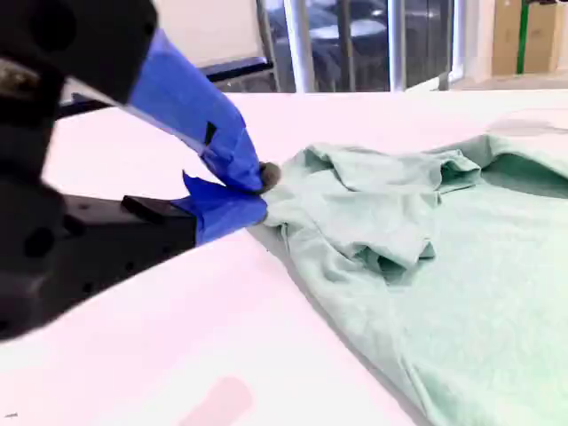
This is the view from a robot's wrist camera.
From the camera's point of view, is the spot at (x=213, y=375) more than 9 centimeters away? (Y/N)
Y.
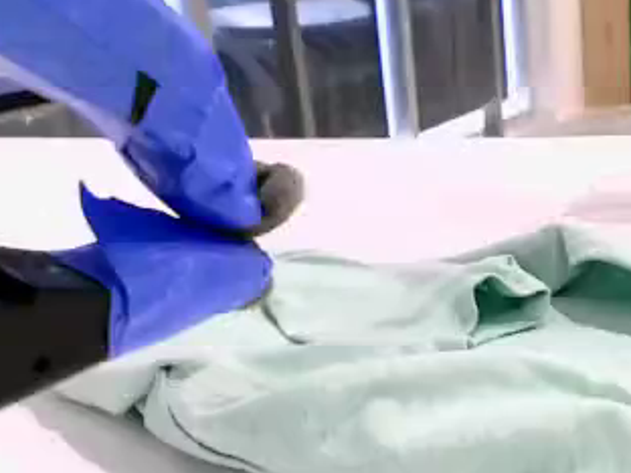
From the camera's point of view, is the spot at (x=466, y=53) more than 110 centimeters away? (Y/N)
Y.
